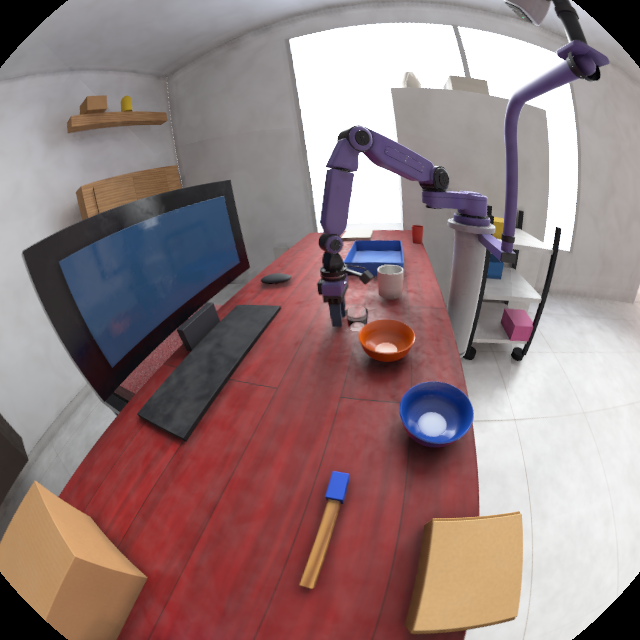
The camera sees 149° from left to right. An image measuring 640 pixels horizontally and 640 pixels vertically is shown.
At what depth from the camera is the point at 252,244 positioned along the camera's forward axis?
2.767 meters

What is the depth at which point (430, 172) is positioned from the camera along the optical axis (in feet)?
1.838

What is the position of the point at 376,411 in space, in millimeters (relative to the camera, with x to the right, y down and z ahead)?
(106, 171, 430)

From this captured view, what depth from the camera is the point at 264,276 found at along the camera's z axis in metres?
1.030

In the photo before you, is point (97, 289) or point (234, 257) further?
point (234, 257)

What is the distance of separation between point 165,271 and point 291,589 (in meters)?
0.735

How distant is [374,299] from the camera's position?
78.9 cm

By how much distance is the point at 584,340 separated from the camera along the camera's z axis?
1266 mm

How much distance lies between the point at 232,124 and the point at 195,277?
8.041 feet

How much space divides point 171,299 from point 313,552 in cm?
66.7

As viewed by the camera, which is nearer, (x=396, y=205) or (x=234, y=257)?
(x=234, y=257)

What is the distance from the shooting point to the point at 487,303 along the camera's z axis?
1685mm

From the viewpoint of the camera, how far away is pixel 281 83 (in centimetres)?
162.3

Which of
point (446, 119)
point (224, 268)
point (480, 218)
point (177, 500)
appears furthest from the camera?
point (446, 119)

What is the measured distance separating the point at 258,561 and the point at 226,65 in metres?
3.563

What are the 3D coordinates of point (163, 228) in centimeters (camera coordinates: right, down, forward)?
(-42.7, -25.0, 54.4)

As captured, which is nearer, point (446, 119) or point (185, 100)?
point (446, 119)

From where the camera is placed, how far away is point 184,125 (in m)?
2.033

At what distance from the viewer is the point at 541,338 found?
4.729 feet

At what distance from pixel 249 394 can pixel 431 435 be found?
0.376m

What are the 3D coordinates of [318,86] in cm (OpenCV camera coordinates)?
(-1.4, -222.0, 158.5)

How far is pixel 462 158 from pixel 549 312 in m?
1.737

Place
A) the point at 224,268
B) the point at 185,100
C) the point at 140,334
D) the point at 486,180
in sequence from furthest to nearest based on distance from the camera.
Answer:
the point at 185,100, the point at 486,180, the point at 224,268, the point at 140,334
